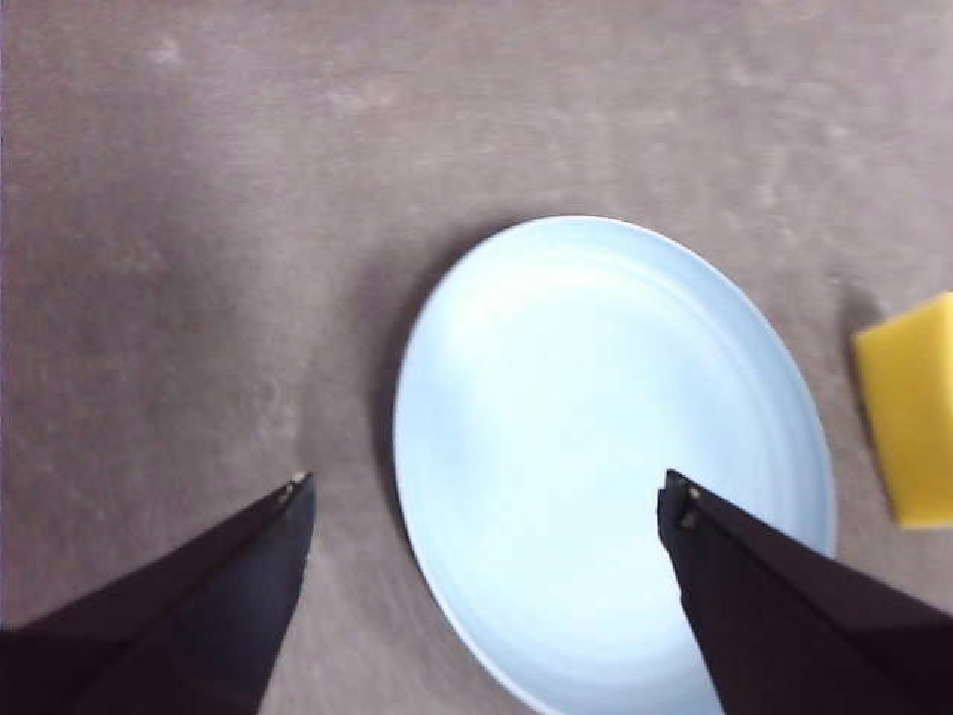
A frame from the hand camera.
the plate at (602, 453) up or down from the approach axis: down
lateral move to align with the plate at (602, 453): 5.0 cm right
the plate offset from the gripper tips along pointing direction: 14.7 cm
